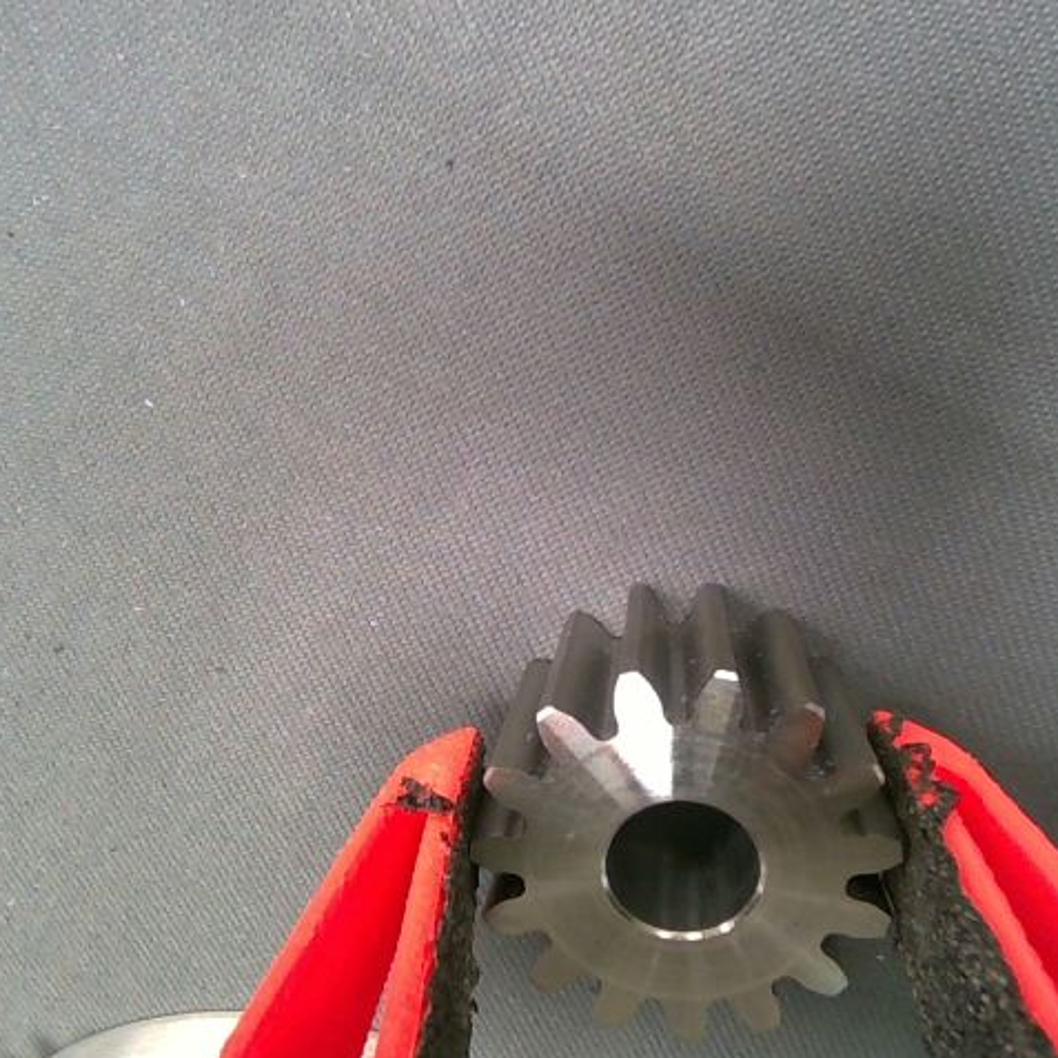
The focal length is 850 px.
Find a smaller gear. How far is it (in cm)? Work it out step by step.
Location: (684, 855)
Edge pixels: (486, 774), (899, 845)
Size in the image = √((899 − 486)² + (845 − 774)²) = 419 px
Physical size ≈ 3.9 cm
Distance from the camera = focal length × physical size / size in the image = 850 × 3.9 / 419 = 7.9 cm
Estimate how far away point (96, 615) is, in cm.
10.8
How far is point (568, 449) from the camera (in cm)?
9.6
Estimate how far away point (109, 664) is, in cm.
10.9
